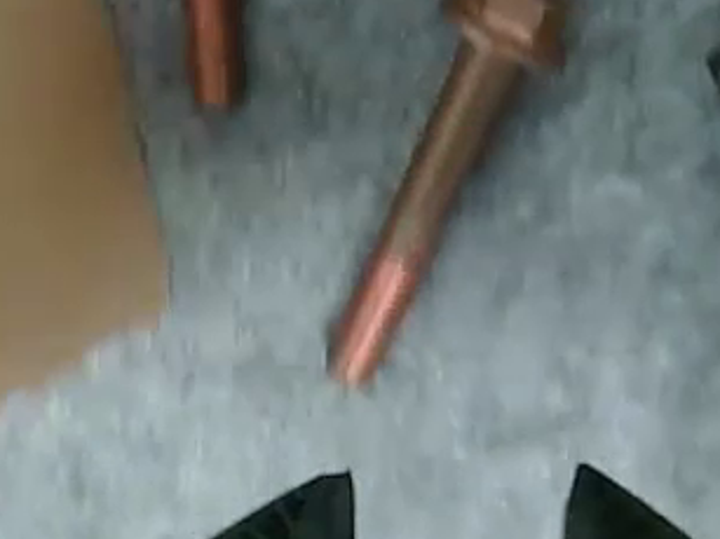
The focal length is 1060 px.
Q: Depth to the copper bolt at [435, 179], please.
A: Approximately 17 centimeters
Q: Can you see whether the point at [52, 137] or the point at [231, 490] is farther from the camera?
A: The point at [231, 490]
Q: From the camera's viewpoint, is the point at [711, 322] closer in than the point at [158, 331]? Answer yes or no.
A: Yes
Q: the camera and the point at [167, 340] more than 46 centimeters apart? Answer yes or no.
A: No
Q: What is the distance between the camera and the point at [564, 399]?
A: Approximately 18 centimeters
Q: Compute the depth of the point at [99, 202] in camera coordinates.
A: Approximately 18 centimeters
